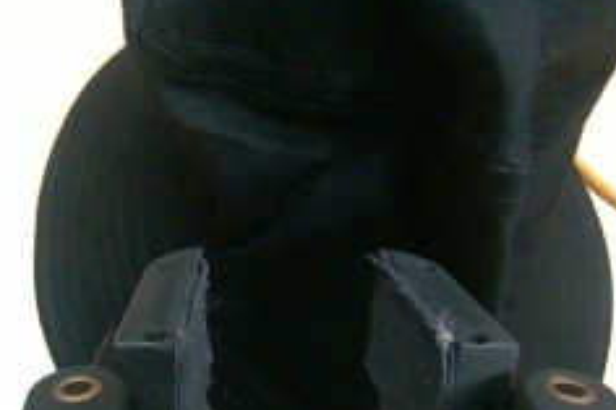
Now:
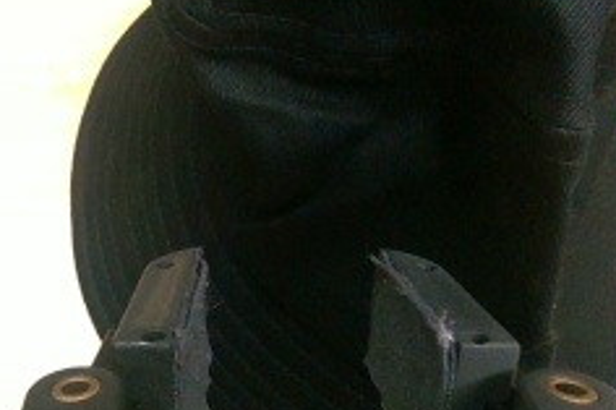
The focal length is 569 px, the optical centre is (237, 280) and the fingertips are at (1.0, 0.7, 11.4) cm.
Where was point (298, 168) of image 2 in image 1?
[256, 198]
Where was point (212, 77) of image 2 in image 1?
[178, 104]
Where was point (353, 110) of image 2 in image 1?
[312, 145]
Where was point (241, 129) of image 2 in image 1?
[205, 157]
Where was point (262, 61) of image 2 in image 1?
[226, 91]
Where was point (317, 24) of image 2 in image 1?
[278, 59]
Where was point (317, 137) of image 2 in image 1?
[277, 168]
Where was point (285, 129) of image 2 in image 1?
[247, 159]
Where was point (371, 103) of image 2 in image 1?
[330, 138]
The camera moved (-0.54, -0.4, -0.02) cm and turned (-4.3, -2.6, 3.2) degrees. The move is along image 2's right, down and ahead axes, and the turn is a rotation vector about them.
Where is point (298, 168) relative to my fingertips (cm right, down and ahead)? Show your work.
In image 1: (256, 198)
Lens distortion: small
Without the rotation = (256, 198) rotated by (4.3, 2.6, -3.2) degrees = (276, 152)
Disparity in x = 276 - 298 = -22 px
Pixels from centre = 276 - 237 = 39 px
Depth = (focal length * move right - pixels from centre * move ahead) / disparity = (569 * (-0.54) - 39 * (-0.02)) / (-22) = (-307.26 - (-0.78)) / (-22) = -306.48 / (-22) = 13.9 cm
Right of the camera = (x - centre x) * depth / focal length = (298 - 237) * 13.9 / 569 = 1.5 cm
Down from the camera = (y - centre y) * depth / focal length = (168 - 280) * 13.9 / 569 = -2.7 cm
From the fingertips = (right, down, depth) - fingertips = (1.5, -2.7, 13.9) - (1.0, 0.7, 11.4) = (0.5, -3.4, 2.5) cm
Between the fingers? no
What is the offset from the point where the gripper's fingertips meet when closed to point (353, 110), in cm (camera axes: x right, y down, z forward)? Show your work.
In image 1: (312, 145)
Lens distortion: small
Without the rotation = (312, 145) rotated by (4.3, 2.6, -3.2) degrees = (331, 93)
Disparity in x = 331 - 353 = -22 px
Pixels from centre = 331 - 237 = 94 px
Depth = (focal length * move right - pixels from centre * move ahead) / disparity = (569 * (-0.54) - 94 * (-0.02)) / (-22) = (-307.26 - (-1.88)) / (-22) = -305.38 / (-22) = 13.9 cm
Right of the camera = (x - centre x) * depth / focal length = (353 - 237) * 13.9 / 569 = 2.8 cm
Down from the camera = (y - centre y) * depth / focal length = (110 - 280) * 13.9 / 569 = -4.2 cm
From the fingertips = (right, down, depth) - fingertips = (2.8, -4.2, 13.9) - (1.0, 0.7, 11.4) = (1.8, -4.9, 2.5) cm
Between the fingers? no
